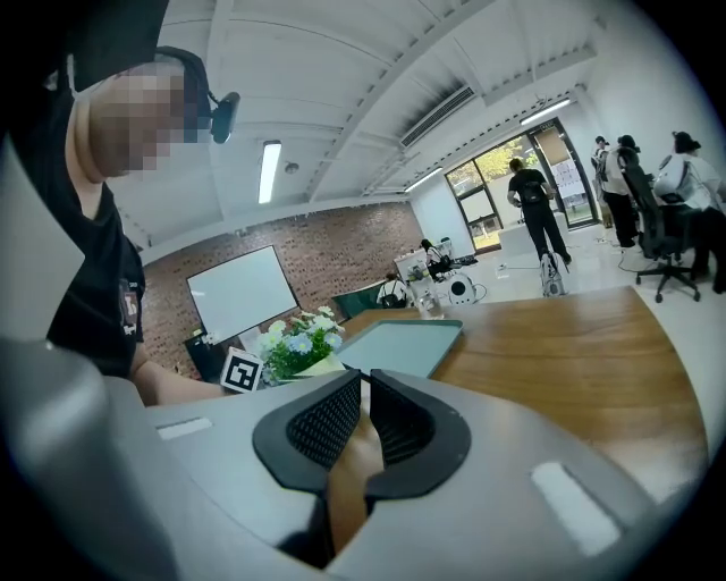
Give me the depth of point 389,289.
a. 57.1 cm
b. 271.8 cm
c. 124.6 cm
b
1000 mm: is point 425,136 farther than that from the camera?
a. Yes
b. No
a
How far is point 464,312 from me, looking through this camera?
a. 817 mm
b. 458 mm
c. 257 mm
b
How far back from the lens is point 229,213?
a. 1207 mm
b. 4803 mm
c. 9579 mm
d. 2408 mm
d
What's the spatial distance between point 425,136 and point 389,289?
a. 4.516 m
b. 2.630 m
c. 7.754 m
b
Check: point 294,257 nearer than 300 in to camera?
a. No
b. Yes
b
